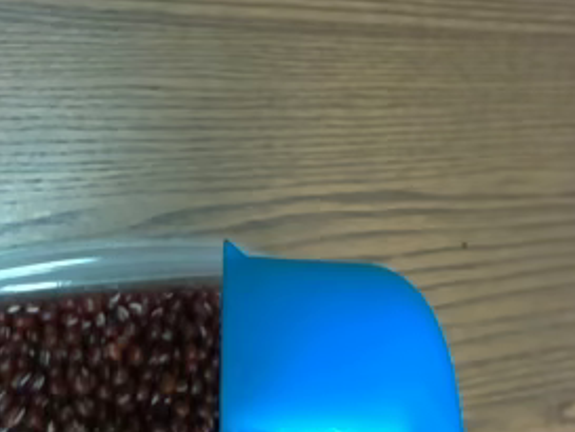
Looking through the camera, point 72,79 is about 11 in away.
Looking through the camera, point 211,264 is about 9 in away.
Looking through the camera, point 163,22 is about 12 in away.
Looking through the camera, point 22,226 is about 11 in away.
